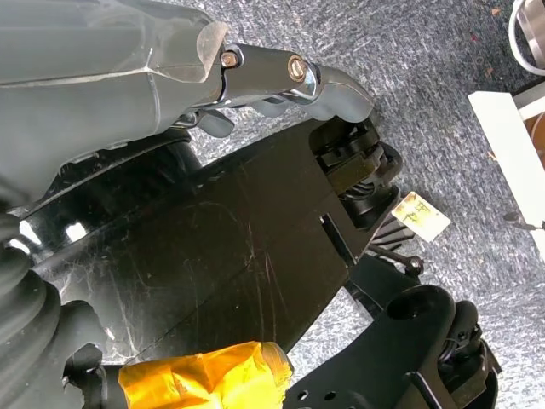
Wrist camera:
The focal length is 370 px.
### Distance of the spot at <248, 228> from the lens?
Depth: 17.9 cm.

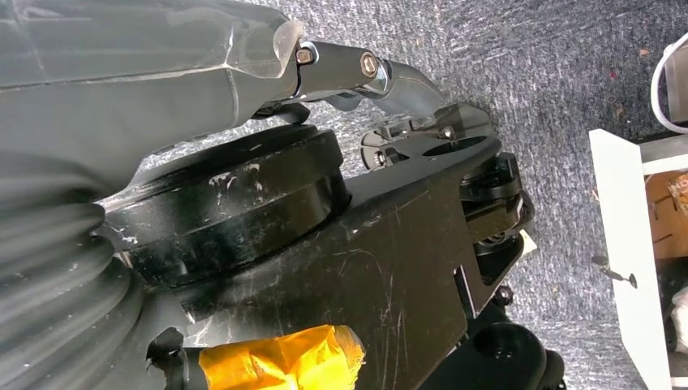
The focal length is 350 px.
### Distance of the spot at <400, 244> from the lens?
Depth: 16.6 cm.

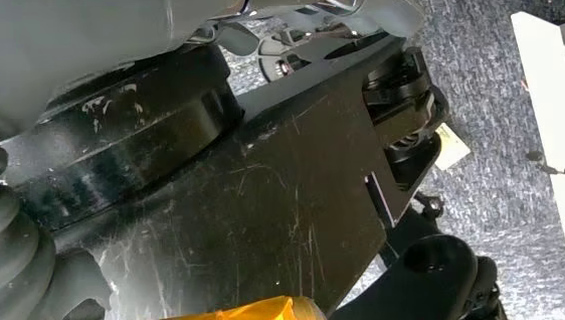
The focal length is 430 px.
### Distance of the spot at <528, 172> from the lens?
Depth: 67.1 cm.

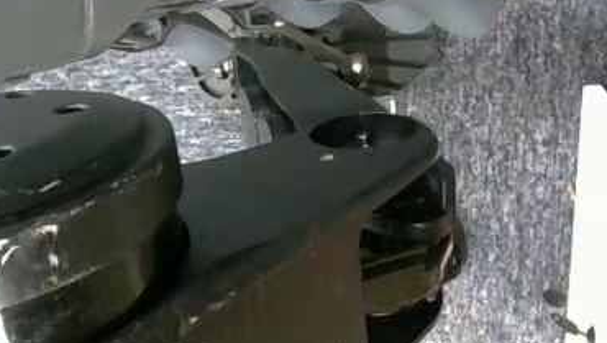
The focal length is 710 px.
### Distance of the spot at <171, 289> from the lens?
Depth: 19.0 cm.

